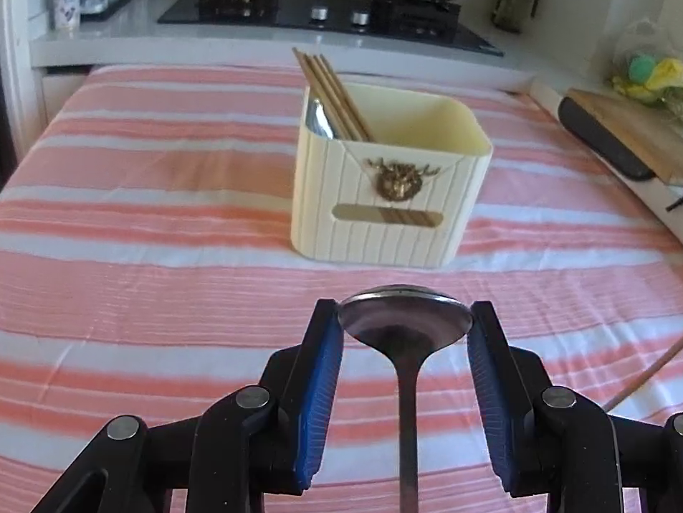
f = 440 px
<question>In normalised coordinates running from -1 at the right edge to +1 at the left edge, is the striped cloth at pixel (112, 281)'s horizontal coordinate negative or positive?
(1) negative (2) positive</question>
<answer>(2)</answer>
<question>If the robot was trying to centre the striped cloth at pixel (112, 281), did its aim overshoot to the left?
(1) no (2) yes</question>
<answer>(1)</answer>
